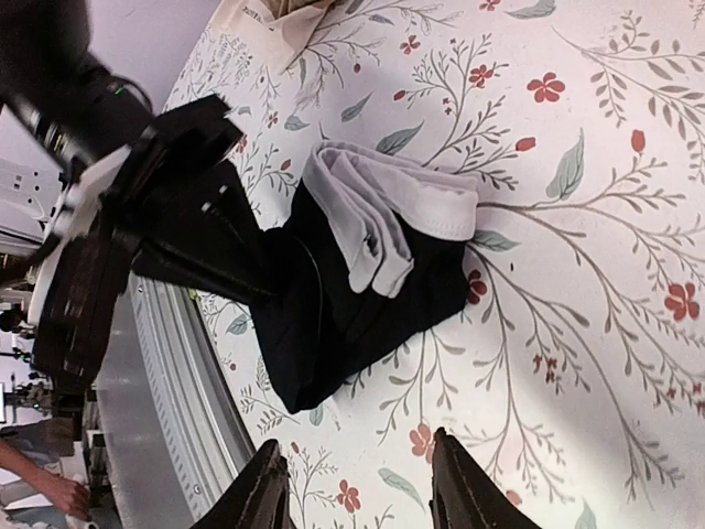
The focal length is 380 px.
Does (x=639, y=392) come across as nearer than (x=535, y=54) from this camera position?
Yes

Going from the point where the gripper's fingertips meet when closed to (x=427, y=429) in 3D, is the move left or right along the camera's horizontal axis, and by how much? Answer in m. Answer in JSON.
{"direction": "right", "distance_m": 0.032}

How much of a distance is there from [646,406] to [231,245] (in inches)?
7.31

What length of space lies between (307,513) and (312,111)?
10.49 inches

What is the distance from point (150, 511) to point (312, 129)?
530 mm

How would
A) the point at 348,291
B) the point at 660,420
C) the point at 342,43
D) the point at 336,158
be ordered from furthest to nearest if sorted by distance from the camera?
the point at 342,43 → the point at 336,158 → the point at 348,291 → the point at 660,420

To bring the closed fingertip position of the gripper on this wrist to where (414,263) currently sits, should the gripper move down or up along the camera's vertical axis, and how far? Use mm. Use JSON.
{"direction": "up", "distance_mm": 52}

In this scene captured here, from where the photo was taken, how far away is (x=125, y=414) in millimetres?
481

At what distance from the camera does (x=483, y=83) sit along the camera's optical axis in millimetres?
162

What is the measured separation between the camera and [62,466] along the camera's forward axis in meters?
0.689

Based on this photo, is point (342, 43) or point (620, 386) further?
point (342, 43)

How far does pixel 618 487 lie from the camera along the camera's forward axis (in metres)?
0.097

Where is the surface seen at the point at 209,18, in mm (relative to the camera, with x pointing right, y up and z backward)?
(-254, 428, -532)

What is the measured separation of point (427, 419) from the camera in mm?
158

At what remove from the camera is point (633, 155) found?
11.2 centimetres

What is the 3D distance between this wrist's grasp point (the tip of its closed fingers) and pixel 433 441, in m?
0.075

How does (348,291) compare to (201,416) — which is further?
(201,416)

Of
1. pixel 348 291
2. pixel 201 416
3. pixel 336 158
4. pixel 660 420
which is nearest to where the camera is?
pixel 660 420

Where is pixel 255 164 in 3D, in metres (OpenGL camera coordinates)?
(-0.081, 0.079, -0.291)

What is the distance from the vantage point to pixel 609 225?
11.8cm

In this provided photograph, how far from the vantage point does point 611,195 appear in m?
0.118

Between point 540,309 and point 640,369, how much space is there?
0.152 ft

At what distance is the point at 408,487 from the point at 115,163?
0.195 meters

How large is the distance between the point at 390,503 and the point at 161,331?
330mm

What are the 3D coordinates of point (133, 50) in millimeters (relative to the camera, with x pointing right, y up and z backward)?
(-386, 371, -508)

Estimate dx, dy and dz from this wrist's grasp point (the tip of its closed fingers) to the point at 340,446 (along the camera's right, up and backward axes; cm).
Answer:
(-0.9, -4.9, -9.6)

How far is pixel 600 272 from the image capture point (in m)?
0.118
